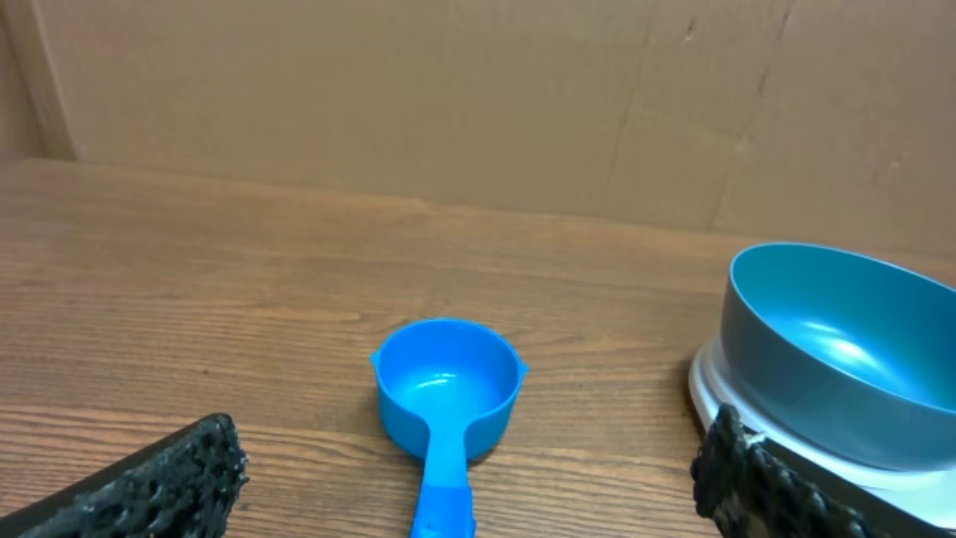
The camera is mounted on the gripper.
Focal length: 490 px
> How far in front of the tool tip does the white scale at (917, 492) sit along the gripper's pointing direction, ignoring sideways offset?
11.6 centimeters
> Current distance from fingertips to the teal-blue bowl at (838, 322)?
37.3 centimeters
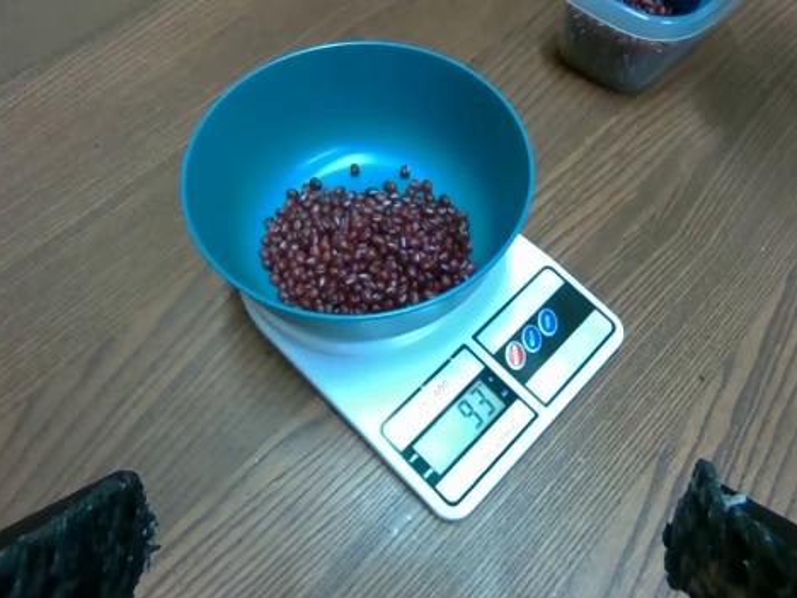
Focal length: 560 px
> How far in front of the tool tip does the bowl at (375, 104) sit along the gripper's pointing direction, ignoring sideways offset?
27.4 centimeters
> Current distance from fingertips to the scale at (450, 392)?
20.3 centimeters
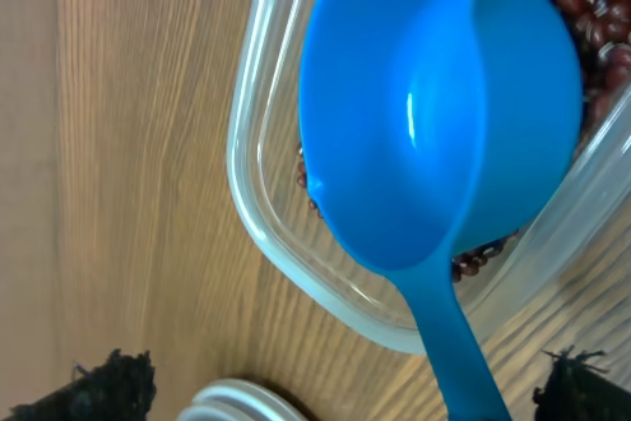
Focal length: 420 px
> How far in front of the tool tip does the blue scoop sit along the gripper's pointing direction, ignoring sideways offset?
8.7 centimeters
